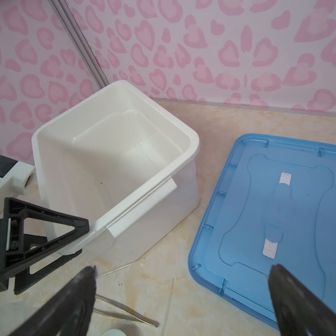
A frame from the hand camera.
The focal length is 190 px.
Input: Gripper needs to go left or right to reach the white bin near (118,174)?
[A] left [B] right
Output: A
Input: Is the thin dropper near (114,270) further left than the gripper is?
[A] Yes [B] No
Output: A
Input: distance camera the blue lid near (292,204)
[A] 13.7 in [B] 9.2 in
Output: A
